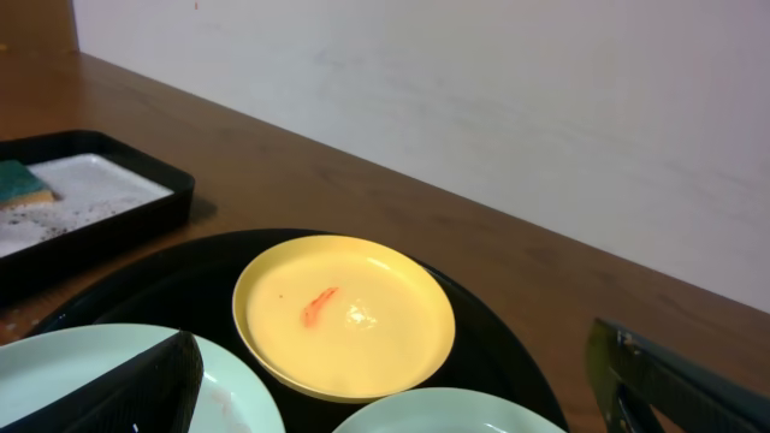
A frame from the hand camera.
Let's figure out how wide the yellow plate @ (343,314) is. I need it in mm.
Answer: About 181 mm.
